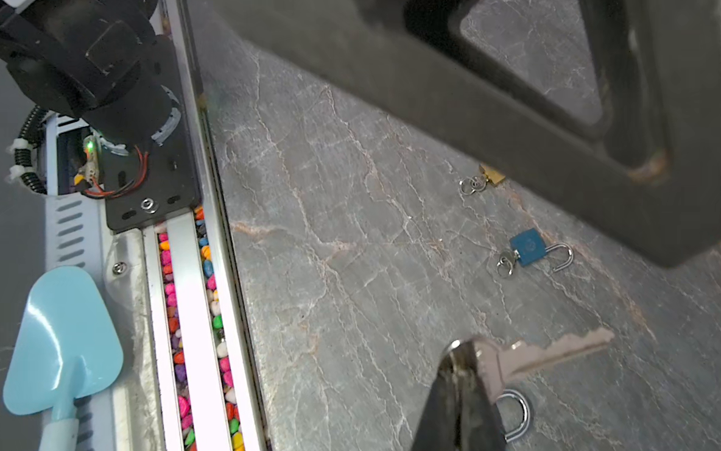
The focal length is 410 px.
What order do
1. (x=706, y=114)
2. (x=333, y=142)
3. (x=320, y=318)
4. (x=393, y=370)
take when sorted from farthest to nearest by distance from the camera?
(x=333, y=142), (x=320, y=318), (x=393, y=370), (x=706, y=114)

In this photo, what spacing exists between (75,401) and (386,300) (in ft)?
0.735

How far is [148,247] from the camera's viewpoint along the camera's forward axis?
1.309ft

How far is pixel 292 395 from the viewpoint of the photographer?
34.0cm

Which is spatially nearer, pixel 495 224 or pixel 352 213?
pixel 495 224

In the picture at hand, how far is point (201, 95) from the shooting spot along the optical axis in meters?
0.450

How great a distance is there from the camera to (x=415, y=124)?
0.186ft

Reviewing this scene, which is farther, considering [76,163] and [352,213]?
[76,163]

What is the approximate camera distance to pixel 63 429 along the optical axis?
341 millimetres

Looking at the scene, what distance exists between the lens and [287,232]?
0.385m

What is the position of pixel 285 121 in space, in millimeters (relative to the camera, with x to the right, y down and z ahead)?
(-70, -99, 427)

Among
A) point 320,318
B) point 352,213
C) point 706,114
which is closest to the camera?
point 706,114

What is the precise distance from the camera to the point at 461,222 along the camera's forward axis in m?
0.365

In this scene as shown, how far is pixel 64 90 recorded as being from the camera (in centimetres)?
31.8

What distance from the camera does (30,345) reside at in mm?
362

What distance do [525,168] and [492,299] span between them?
303mm

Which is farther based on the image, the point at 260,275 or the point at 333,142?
the point at 333,142

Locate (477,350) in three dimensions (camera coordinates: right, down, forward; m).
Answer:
(0.028, 0.027, 0.096)

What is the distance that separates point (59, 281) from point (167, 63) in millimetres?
217

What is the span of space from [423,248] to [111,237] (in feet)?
0.858

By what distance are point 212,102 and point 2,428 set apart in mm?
272

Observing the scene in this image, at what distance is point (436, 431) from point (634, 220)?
0.162 ft

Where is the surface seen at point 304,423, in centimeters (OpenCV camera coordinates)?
(-3.5, 13.1, 33.3)
